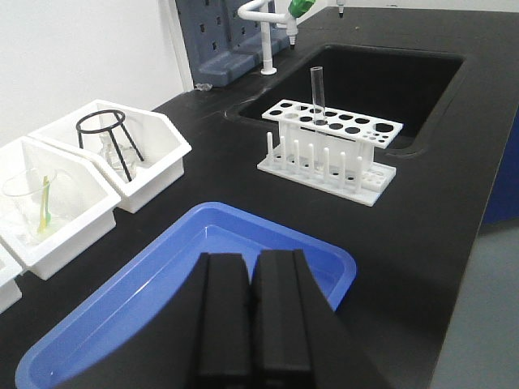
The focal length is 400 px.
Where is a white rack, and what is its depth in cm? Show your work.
Position in the image: (327, 157)
Edges: (318, 189), (336, 109)
Size in the image = √((336 − 318)² + (189 − 109)²) = 82 px
Physical size ≈ 13.8 cm
Distance from the camera = focal length × physical size ÷ size in the image = 400 × 13.8 ÷ 82 = 67.3 cm
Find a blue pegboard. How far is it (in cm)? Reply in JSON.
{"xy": [222, 40], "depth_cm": 109.8}
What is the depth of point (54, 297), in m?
0.533
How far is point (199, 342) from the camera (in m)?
0.081
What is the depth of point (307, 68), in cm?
115.5
